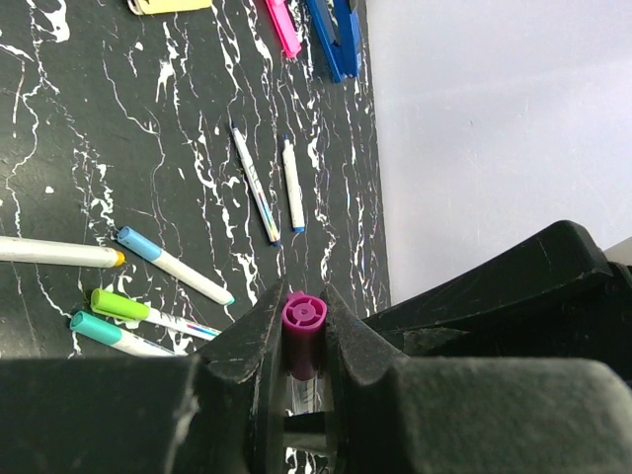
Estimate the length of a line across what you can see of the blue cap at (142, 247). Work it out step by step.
Physical span ≈ 3.2 cm
Edge pixels: (120, 232), (157, 257)
Apparent span = √((157 − 120)² + (257 − 232)²) = 45 px
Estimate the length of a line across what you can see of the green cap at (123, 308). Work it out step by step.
Physical span ≈ 4.0 cm
Edge pixels: (91, 298), (146, 316)
Apparent span = √((146 − 91)² + (316 − 298)²) = 58 px
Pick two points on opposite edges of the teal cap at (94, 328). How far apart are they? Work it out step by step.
Physical span ≈ 3.2 cm
Edge pixels: (71, 318), (119, 339)
Apparent span = √((119 − 71)² + (339 − 318)²) = 52 px
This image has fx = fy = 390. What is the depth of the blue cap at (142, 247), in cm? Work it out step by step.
Depth = focal length × physical span ÷ apparent span = 390 × 3.2 ÷ 45 = 27.7 cm
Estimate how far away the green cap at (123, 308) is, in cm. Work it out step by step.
Depth = focal length × physical span ÷ apparent span = 390 × 4.0 ÷ 58 = 26.9 cm
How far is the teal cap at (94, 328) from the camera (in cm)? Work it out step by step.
Depth = focal length × physical span ÷ apparent span = 390 × 3.2 ÷ 52 = 24.0 cm
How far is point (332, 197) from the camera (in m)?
0.540
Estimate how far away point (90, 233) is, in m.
0.248
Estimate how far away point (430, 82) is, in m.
0.667
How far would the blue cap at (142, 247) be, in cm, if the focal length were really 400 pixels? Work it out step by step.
Depth = focal length × physical span ÷ apparent span = 400 × 3.2 ÷ 45 = 28.4 cm
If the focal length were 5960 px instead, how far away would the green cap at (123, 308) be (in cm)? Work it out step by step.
Depth = focal length × physical span ÷ apparent span = 5960 × 4.0 ÷ 58 = 411.0 cm
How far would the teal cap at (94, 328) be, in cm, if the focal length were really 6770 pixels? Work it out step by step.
Depth = focal length × physical span ÷ apparent span = 6770 × 3.2 ÷ 52 = 416.6 cm
